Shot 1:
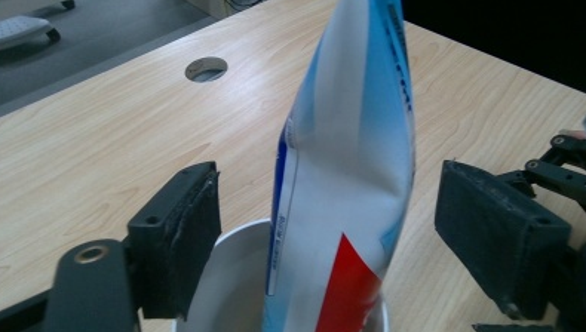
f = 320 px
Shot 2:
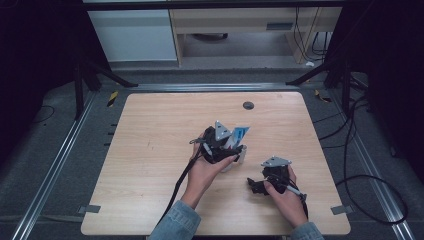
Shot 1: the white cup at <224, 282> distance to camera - 5.6 in
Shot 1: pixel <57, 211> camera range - 10.2 in
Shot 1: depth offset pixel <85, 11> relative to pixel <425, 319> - 62.2 in
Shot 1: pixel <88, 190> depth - 10.7 in
